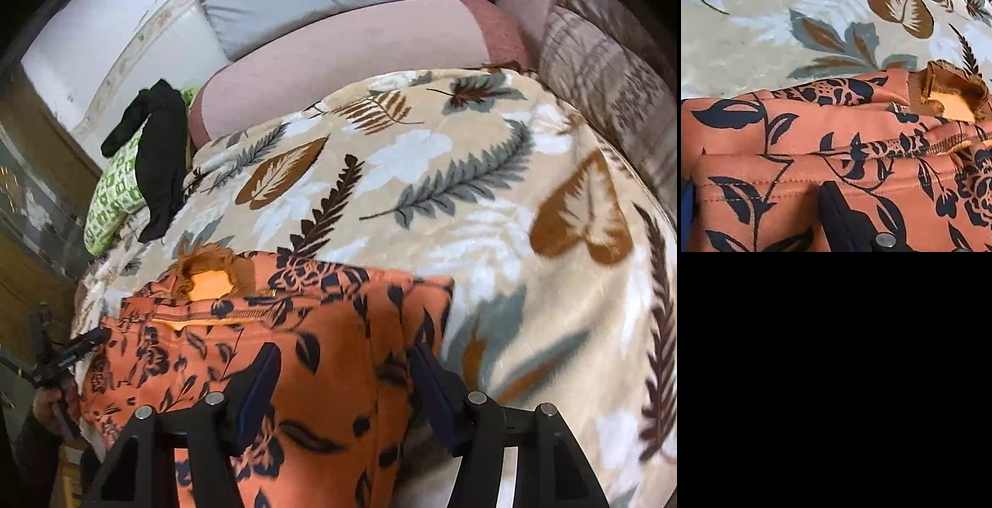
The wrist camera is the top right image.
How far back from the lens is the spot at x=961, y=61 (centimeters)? 39.2 cm or so.
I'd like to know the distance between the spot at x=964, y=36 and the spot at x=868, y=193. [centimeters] approx 43.0 cm
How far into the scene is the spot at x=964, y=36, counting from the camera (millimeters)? That's 455 mm.
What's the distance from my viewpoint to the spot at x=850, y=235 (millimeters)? It's roughly 86 mm from the lens.
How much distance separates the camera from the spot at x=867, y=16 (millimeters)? Around 339 mm.
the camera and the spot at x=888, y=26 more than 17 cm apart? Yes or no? Yes
